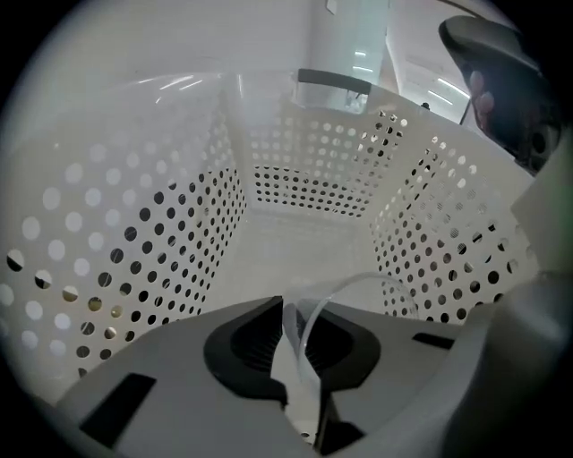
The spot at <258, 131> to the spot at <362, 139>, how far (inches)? Roughly 5.1 in
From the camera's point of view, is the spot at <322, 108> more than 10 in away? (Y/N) N
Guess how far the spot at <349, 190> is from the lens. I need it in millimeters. Roughly 192 mm
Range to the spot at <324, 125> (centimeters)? Roughly 13.3 cm
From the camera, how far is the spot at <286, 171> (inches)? Roughly 7.3 in
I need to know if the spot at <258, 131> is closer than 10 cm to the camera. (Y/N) N
